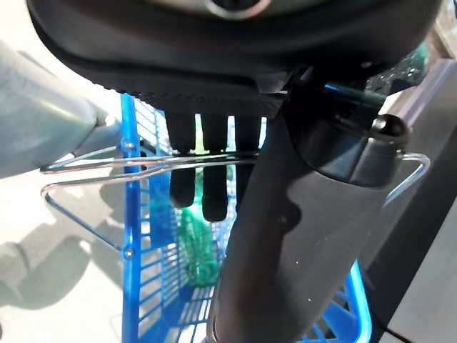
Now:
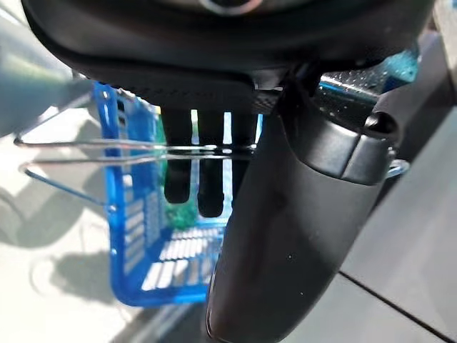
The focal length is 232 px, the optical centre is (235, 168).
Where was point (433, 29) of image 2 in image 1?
[447, 57]
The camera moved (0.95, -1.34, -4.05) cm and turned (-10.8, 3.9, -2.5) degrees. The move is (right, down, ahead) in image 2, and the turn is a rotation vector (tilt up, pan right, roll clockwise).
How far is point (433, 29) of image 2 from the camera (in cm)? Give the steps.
Same point in image 1: (447, 57)
Lens distortion: small
With the camera's turn undone = (447, 57) rotated by (10.8, -3.9, 2.5) degrees = (446, 17)
Disparity in x = 446 - 433 = 13 px
Pixels from centre = 446 - 235 = 211 px
Depth = (focal length * move right - pixels from centre * move ahead) / disparity = (232 * 0.95 - 211 * (-4.05)) / 13 = (220.4 - (-854.55)) / 13 = 1074.95 / 13 = 82.7 cm
